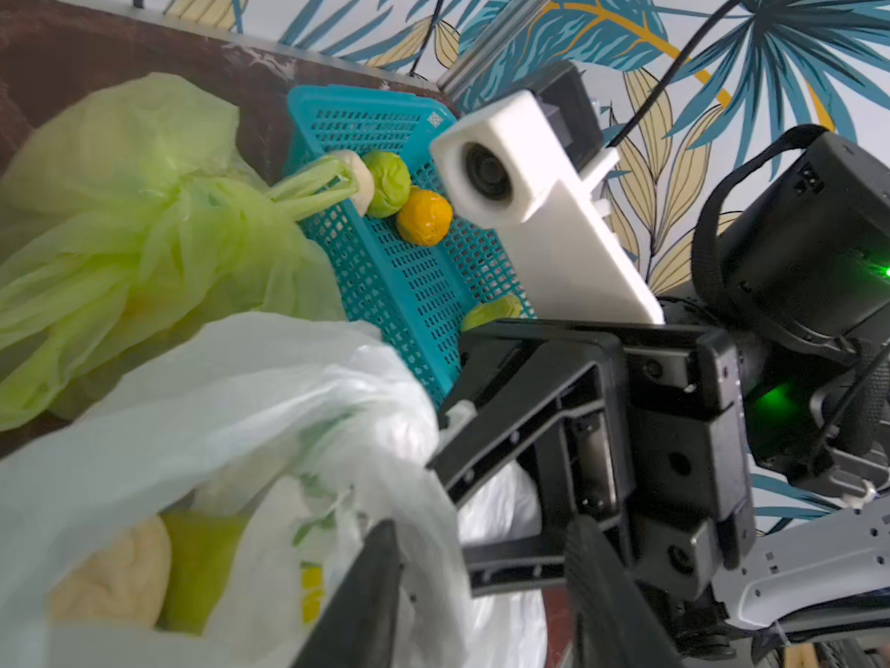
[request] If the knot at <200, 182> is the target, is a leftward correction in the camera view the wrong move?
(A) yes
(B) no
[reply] (B)
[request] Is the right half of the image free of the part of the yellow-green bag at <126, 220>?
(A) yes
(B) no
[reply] (A)
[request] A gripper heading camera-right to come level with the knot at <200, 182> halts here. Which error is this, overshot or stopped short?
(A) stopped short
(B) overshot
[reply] (B)
